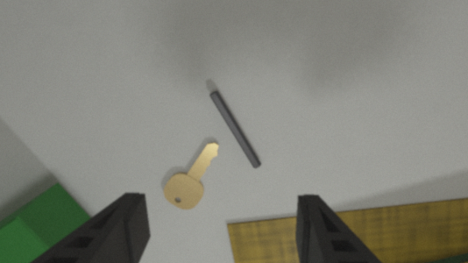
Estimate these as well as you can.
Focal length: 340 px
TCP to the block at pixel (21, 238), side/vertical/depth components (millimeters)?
113 to the left, 54 down, 54 forward
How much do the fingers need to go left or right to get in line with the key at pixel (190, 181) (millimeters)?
28 to the left
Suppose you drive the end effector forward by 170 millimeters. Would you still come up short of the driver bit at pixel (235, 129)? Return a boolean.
False
